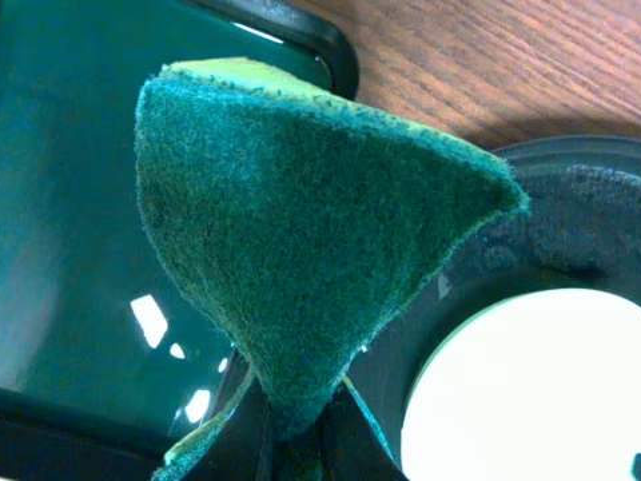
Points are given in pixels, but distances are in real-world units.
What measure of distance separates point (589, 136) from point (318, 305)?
25.8 cm

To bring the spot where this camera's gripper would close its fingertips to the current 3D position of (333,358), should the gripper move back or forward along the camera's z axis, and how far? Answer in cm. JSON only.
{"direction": "back", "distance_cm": 2.3}

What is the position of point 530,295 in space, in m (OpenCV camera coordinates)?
(0.127, 0.034, 0.268)

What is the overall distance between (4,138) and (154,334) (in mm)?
133

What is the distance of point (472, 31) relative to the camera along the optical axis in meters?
0.244

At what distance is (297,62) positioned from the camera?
9.06 inches

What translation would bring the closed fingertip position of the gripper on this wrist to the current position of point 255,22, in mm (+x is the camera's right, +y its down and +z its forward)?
(-27, -145, 124)

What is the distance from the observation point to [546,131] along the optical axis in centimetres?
26.2

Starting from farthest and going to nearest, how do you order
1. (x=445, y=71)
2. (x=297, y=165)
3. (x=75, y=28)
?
(x=445, y=71)
(x=75, y=28)
(x=297, y=165)

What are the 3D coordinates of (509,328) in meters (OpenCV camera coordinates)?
(0.115, 0.053, 0.269)

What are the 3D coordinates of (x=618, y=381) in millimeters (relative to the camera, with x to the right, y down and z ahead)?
(192, 91, 288)

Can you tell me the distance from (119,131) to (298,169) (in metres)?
0.196

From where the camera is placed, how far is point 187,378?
25.7cm

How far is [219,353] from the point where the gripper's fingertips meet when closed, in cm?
17.4

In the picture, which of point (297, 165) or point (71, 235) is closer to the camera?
point (297, 165)

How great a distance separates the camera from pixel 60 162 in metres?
0.224

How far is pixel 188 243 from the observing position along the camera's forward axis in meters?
0.073

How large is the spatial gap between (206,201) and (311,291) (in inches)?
0.89

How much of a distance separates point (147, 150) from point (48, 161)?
0.192 m

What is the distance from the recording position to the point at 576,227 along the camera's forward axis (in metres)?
0.274

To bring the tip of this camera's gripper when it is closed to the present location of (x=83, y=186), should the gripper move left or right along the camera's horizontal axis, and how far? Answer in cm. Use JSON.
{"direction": "left", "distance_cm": 12.3}

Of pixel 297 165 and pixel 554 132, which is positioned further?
pixel 554 132

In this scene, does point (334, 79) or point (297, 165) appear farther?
point (334, 79)

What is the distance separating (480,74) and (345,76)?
0.092 metres

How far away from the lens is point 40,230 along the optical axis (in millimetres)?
229

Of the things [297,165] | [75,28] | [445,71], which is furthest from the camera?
[445,71]

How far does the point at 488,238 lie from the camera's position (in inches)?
10.46
